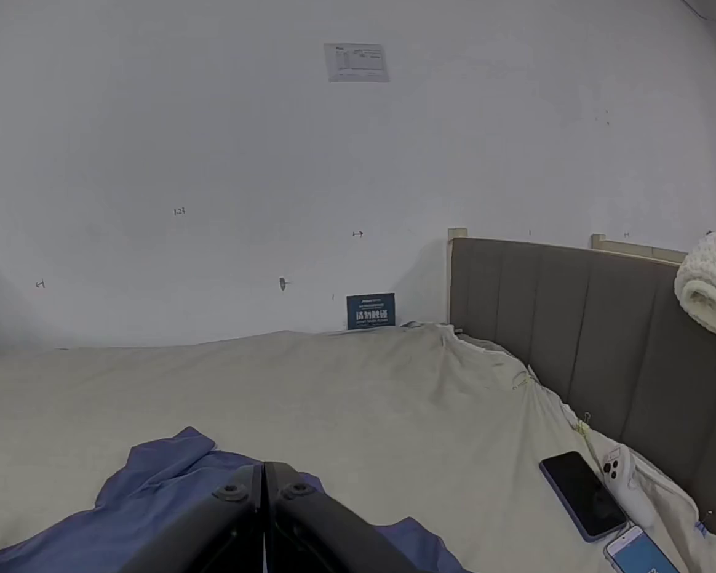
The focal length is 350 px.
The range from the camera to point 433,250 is 128.0 centimeters.
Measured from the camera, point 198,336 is 114.0 centimeters away.
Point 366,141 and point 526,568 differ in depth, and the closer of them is point 526,568.
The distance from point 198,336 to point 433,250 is 90.5 centimeters.
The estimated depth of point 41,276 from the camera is 96.4 centimeters.
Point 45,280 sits 97.0 centimeters from the camera.
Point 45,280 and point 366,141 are 133.2 centimeters apart.
